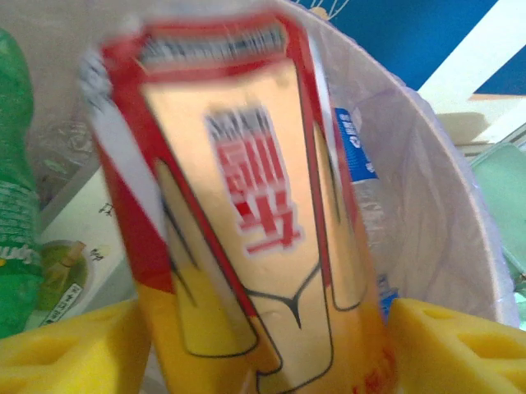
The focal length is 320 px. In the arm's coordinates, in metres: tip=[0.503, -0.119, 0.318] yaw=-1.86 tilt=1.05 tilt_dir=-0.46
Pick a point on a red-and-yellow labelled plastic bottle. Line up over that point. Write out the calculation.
Red-and-yellow labelled plastic bottle: pixel (246, 205)
Going straight down, the gripper lands at: (268, 316)
Offset right in the image ≈ -0.015 m
Offset up in the image ≈ 0.013 m
Image right, in the arm's axes = (cos(yaw), sin(yaw)) = (cos(-1.86), sin(-1.86)) = (-0.285, -0.958)
Image up, in the arm's axes = (-sin(yaw), cos(yaw)) = (0.958, -0.285)
Move = offset right · image right + offset up · image up = -0.015 · (-0.285, -0.958) + 0.013 · (0.958, -0.285) = (0.017, 0.011) m
Goal = tip + move = (0.503, -0.119) + (0.017, 0.011) = (0.520, -0.108) m
Distance to move = √(0.017² + 0.011²) = 0.02025 m
Already lined up (within 0.02 m)? 0.02025 ≥ 0.02, so no
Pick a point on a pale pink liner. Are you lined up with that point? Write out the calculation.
Pale pink liner: pixel (444, 205)
Going straight down, the gripper lands at: (268, 316)
Offset right in the image ≈ 0.090 m
Offset up in the image ≈ 0.057 m
Image right, in the arm's axes = (cos(yaw), sin(yaw)) = (cos(-1.86), sin(-1.86)) = (-0.285, -0.958)
Image up, in the arm's axes = (-sin(yaw), cos(yaw)) = (0.958, -0.285)
Move = offset right · image right + offset up · image up = 0.090 · (-0.285, -0.958) + 0.057 · (0.958, -0.285) = (0.029, -0.102) m
Goal = tip + move = (0.503, -0.119) + (0.029, -0.102) = (0.532, -0.221) m
Distance to move = √(0.029² + (-0.102)²) = 0.106 m
Lined up (within 0.02 m)? 0.106 ≥ 0.02, so no
